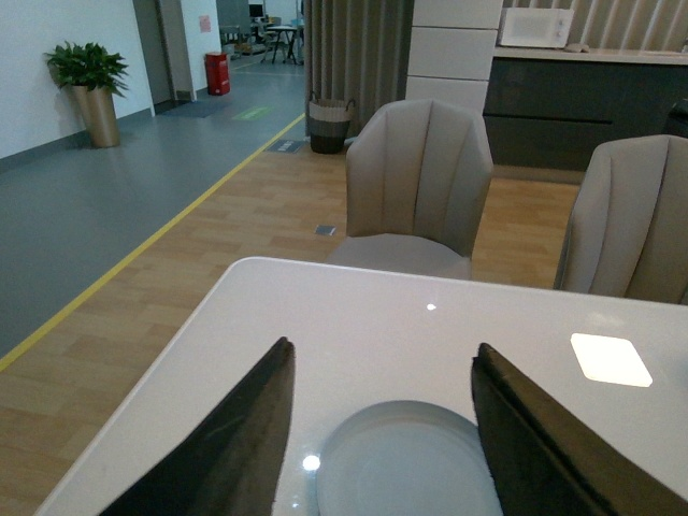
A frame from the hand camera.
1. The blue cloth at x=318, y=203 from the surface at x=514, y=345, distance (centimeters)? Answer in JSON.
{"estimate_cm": null}
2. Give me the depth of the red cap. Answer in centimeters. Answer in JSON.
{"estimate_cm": null}
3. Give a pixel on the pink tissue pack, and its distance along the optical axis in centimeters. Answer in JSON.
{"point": null, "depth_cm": null}
